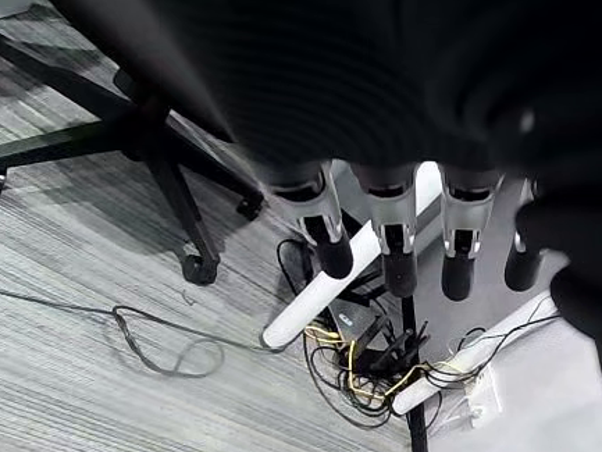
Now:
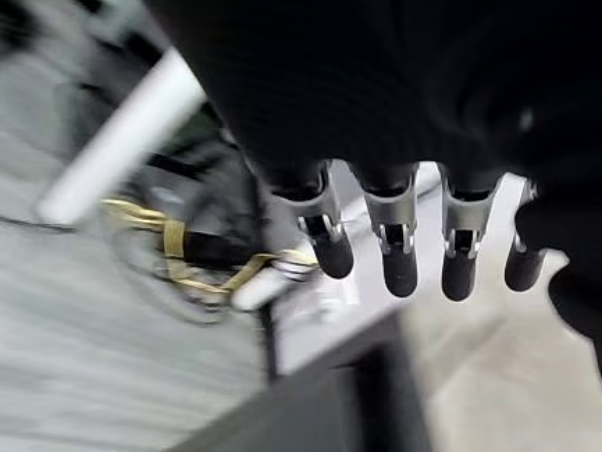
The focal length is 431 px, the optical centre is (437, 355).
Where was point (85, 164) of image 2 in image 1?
[298, 302]
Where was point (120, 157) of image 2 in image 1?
[323, 295]
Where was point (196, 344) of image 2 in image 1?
[362, 445]
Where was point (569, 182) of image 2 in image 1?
on the gripper
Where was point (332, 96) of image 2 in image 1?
on the gripper
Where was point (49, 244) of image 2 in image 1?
[265, 362]
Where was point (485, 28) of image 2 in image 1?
on the gripper
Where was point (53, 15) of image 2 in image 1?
hidden
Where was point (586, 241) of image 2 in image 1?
on the gripper
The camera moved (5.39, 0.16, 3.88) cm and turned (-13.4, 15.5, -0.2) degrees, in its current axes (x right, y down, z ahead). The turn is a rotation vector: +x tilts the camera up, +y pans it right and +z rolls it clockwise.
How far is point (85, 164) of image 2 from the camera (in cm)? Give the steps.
Same point in image 1: (298, 302)
Lens distortion: small
With the camera's turn undone = (298, 302) rotated by (13.4, -15.5, 0.2) degrees = (138, 177)
Disparity in x = 138 − 85 = 53 px
Pixels from centre = 138 − 437 = -299 px
Depth = (focal length × move right − pixels from centre × move ahead) ÷ disparity = (431 × 5.39 − (-299) × 3.88) ÷ 53 = (2323.09 − (-1160.12)) ÷ 53 = 3483.21 ÷ 53 = 65.7 cm
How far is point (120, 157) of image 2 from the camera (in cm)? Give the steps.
Same point in image 1: (323, 295)
Lens distortion: small
With the camera's turn undone = (323, 295) rotated by (13.4, -15.5, 0.2) degrees = (171, 170)
Disparity in x = 171 − 120 = 51 px
Pixels from centre = 171 − 437 = -266 px
Depth = (focal length × move right − pixels from centre × move ahead) ÷ disparity = (431 × 5.39 − (-266) × 3.88) ÷ 51 = (2323.09 − (-1032.08)) ÷ 51 = 3355.17 ÷ 51 = 65.8 cm
